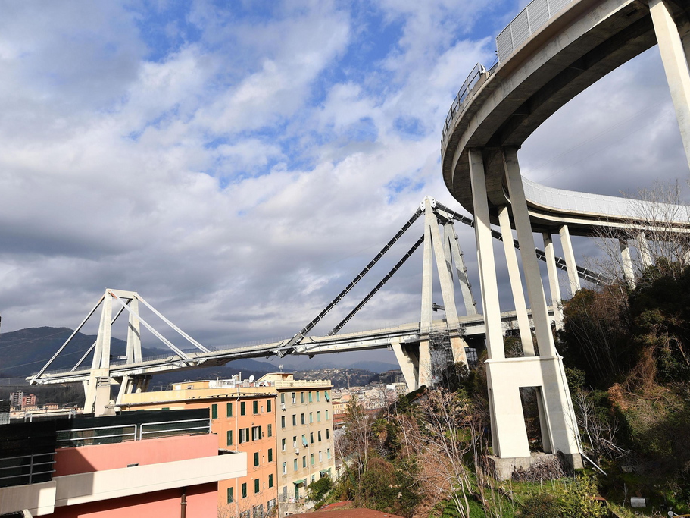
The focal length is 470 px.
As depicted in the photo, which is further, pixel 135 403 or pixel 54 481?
pixel 135 403

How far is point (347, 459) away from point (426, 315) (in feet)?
49.7

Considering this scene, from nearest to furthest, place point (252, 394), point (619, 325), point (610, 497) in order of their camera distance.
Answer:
point (610, 497)
point (619, 325)
point (252, 394)

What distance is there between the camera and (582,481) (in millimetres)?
16798

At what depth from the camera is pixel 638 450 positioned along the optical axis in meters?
18.2

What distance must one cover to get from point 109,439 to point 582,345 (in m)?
28.0

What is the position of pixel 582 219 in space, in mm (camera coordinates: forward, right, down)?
(39308, 20183, -3340)

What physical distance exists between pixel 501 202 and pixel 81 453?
26.2 meters

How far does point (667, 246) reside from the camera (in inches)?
1167

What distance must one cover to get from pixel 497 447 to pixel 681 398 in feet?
25.9

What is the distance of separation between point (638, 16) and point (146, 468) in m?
18.6

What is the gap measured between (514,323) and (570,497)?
2956 cm

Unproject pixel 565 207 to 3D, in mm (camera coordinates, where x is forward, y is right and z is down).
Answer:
(37277, 17731, -4140)

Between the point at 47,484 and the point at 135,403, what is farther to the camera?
the point at 135,403

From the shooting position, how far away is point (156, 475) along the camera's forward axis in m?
7.94

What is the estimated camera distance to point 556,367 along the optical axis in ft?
65.7

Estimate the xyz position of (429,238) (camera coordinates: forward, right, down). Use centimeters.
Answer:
(4587, 838, -202)

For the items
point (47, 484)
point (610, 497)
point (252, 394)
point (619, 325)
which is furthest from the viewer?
point (252, 394)

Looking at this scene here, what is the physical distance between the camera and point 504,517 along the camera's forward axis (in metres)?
15.5

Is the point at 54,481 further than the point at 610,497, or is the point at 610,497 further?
the point at 610,497

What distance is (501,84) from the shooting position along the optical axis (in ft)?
62.3

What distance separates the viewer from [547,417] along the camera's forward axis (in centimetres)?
2009

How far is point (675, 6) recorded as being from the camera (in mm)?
14625
